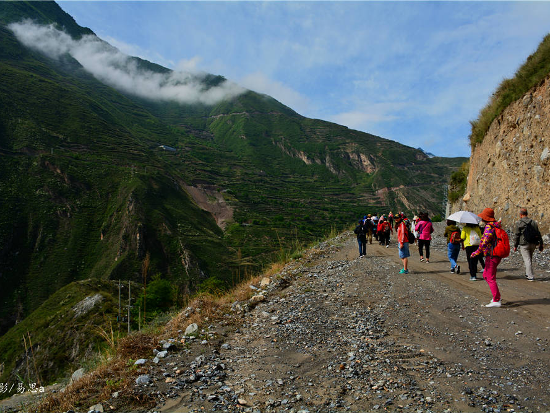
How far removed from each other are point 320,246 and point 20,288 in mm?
72064

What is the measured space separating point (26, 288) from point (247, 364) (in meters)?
78.7

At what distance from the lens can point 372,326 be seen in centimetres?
637

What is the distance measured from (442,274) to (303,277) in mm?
4597

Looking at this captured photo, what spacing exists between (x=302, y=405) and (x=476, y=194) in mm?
23086

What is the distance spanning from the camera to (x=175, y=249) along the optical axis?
80.0 m

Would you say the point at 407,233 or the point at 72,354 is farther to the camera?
the point at 72,354

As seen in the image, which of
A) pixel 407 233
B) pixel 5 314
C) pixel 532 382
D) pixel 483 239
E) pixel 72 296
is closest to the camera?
pixel 532 382

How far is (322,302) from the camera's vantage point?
8175 mm

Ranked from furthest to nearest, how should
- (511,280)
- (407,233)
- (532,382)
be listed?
1. (407,233)
2. (511,280)
3. (532,382)

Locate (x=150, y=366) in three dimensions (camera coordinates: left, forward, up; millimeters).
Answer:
(2128, 5642, -2757)

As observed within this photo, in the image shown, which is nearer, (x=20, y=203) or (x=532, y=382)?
(x=532, y=382)

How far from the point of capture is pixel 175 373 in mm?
5261

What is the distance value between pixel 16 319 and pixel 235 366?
7368 cm

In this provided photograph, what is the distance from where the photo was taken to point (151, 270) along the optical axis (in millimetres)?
71464

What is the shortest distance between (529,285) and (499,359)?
4962 millimetres

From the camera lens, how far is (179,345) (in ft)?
21.0

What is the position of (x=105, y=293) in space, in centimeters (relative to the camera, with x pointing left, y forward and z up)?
(1725, 3370, -885)

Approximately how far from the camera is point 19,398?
51.3ft

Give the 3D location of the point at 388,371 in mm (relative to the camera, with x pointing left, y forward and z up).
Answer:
(-1654, 4631, -2404)

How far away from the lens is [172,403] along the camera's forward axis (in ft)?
14.8

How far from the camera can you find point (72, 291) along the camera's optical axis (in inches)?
1500

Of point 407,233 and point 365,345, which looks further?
point 407,233
